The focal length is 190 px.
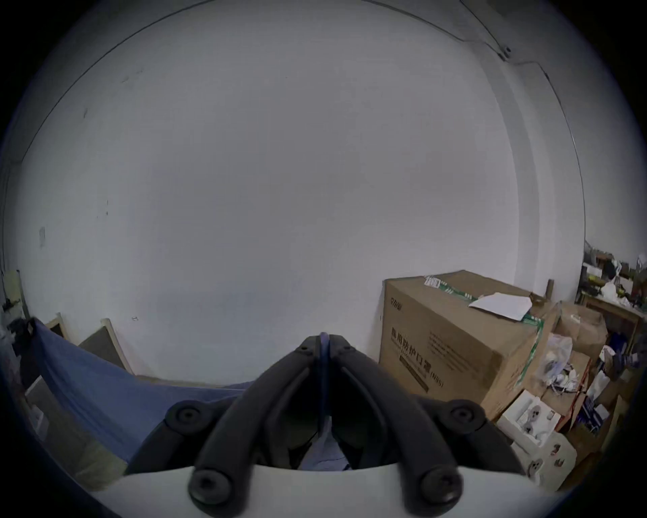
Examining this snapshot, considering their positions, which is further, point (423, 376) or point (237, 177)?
point (237, 177)

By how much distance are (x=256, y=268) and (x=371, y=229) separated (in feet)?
1.606

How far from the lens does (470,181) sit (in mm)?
780

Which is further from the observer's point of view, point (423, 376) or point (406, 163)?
point (406, 163)

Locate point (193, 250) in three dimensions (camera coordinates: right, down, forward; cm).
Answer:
(-51.8, -3.7, 65.2)

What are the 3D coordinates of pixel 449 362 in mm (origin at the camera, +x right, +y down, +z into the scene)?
(359, 293, 418)

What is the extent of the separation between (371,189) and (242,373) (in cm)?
103.3

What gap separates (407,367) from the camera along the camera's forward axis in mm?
636

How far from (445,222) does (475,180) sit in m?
0.357

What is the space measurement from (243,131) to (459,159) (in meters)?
1.049

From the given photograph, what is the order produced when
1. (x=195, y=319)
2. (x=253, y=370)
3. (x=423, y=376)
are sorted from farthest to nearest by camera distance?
(x=253, y=370)
(x=195, y=319)
(x=423, y=376)

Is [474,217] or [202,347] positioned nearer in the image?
[202,347]

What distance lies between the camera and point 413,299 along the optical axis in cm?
62.1

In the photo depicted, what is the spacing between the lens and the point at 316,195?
0.706 metres

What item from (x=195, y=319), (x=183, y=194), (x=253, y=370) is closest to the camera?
(x=183, y=194)

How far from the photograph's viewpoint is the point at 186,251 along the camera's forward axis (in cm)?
64.6

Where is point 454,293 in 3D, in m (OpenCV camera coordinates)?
(0.493, 0.127, 0.606)

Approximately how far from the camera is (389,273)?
2.678 ft

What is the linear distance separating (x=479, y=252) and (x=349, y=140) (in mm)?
921

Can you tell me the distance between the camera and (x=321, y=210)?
2.363ft

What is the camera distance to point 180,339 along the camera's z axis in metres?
0.691

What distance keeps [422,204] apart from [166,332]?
1.350 m

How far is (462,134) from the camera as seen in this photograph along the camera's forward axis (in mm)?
726
